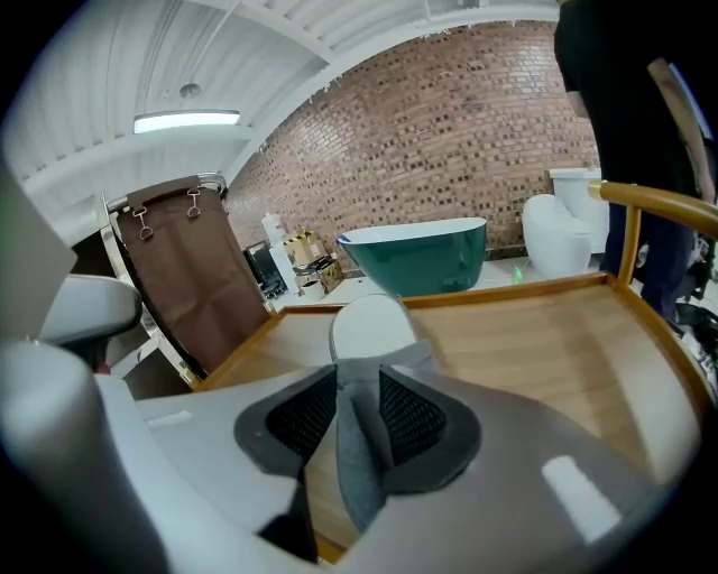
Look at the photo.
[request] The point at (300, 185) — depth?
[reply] 2.086 m
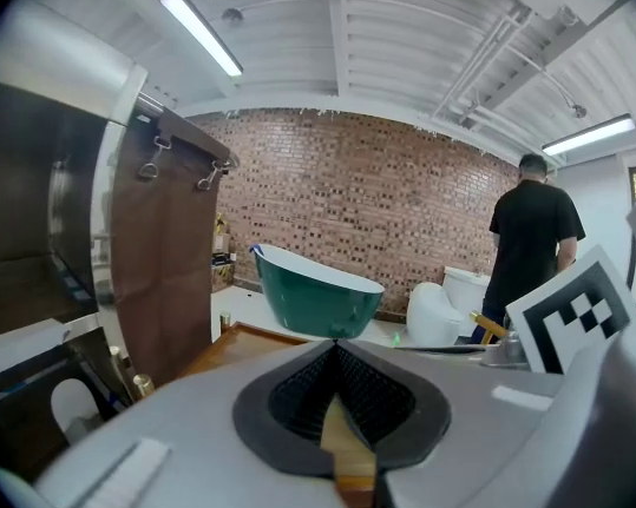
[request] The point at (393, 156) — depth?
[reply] 1.842 m
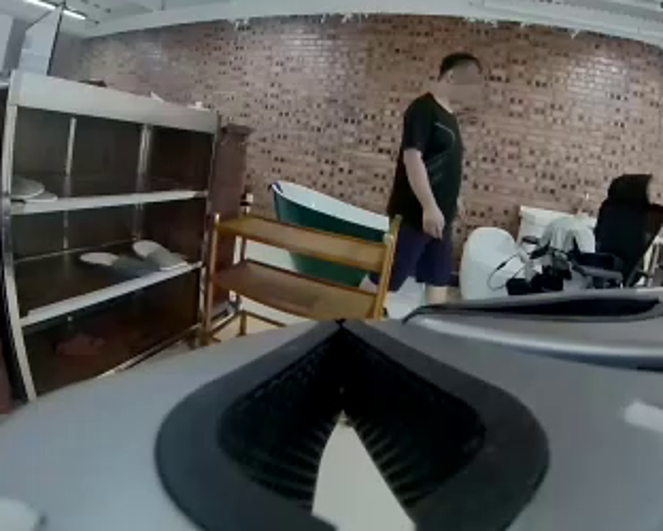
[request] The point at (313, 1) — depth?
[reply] 2.557 m
